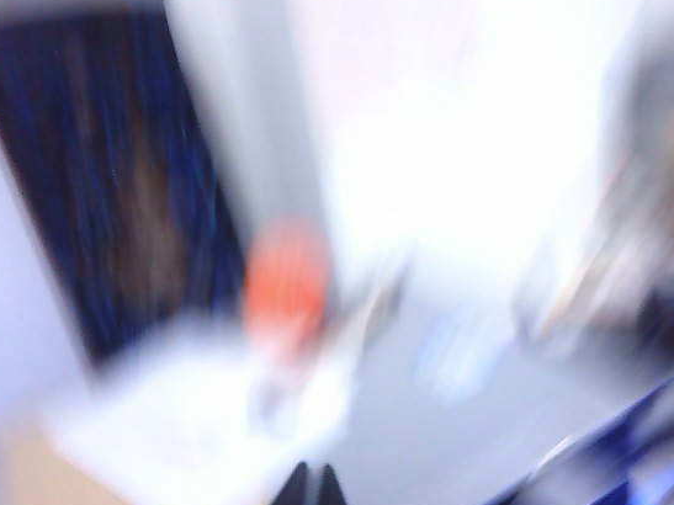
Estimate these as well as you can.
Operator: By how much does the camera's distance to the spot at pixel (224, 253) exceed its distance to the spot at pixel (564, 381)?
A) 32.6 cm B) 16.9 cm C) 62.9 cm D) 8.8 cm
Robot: A)
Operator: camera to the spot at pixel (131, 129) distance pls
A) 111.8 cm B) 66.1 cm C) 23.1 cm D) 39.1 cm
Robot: B)
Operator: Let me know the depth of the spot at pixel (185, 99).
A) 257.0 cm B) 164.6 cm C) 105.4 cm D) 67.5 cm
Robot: D)
